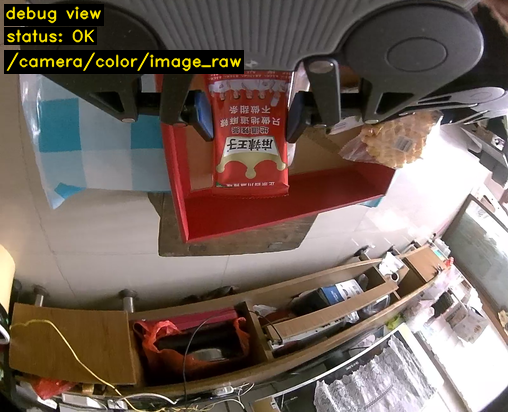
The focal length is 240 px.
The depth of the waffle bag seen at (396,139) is 19.2 cm.
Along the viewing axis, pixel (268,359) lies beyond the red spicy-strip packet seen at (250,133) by 44.3 cm.
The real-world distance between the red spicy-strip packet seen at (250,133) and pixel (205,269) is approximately 72.2 cm.
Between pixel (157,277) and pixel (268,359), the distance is 44.4 cm.
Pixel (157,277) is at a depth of 70.9 cm.
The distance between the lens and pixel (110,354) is 43.0 cm.
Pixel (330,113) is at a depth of 8.3 cm.
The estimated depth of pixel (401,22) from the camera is 3.4 cm.
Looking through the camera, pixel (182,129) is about 22.4 cm away.
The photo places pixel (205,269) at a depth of 76.8 cm.
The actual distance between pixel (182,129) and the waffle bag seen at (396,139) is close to 21.0 cm.
